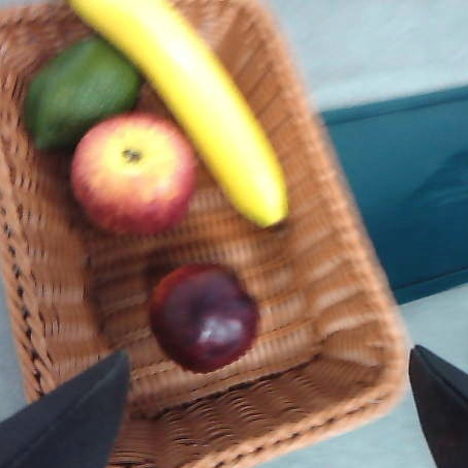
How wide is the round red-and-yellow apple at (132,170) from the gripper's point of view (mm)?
66 mm
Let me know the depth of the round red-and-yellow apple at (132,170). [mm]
251 mm
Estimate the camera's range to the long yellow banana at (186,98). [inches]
11.3 in
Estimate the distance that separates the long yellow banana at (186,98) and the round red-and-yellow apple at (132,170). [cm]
6.5 cm
